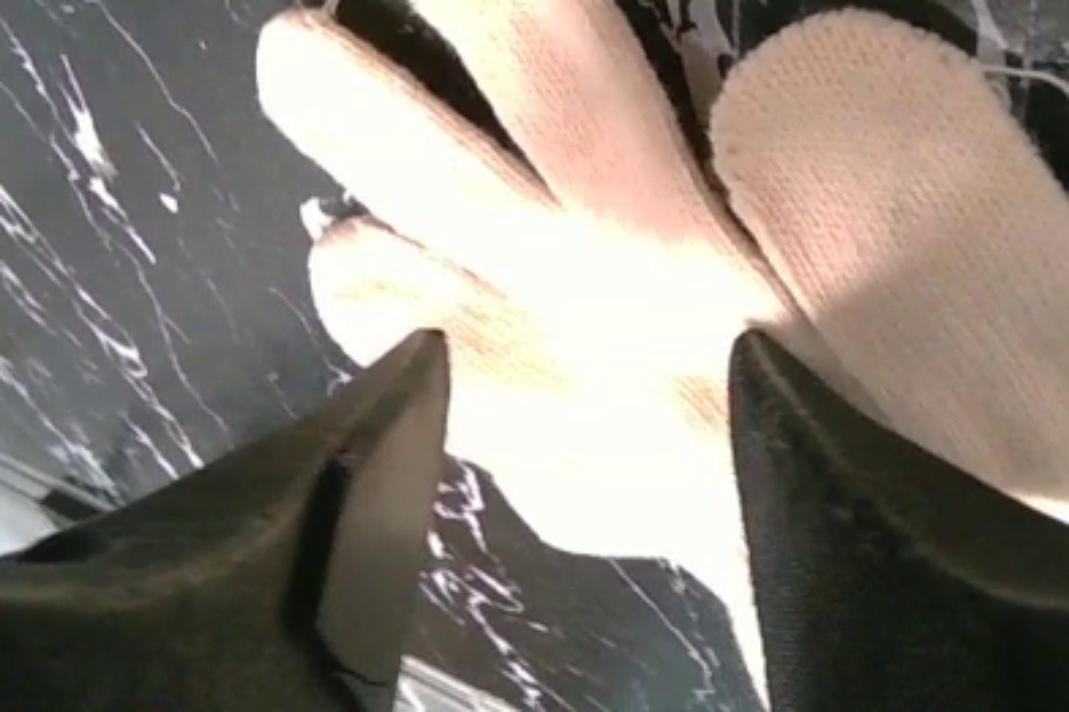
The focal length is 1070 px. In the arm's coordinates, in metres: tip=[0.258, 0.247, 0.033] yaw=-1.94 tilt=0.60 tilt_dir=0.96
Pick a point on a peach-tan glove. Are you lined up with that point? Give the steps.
Peach-tan glove: at (590, 282)
Going straight down, the gripper lands at: (625, 314)
Gap right in the picture ≈ -0.006 m
Gap up in the picture ≈ 0.003 m
Picture right, in the arm's axes = (cos(yaw), sin(yaw)) = (cos(-1.94), sin(-1.94)) = (-0.361, -0.933)
Picture up, in the arm's axes = (-sin(yaw), cos(yaw)) = (0.933, -0.361)
Move = gap right × picture right + gap up × picture up = -0.006 × (-0.361, -0.933) + 0.003 × (0.933, -0.361) = (0.005, 0.005) m
New position = tip + move = (0.258, 0.247) + (0.005, 0.005) = (0.263, 0.252) m
Distance to move = √(0.005² + 0.005²) = 0.007 m
Lined up (within 0.02 m)? 0.007 < 0.02, so yes
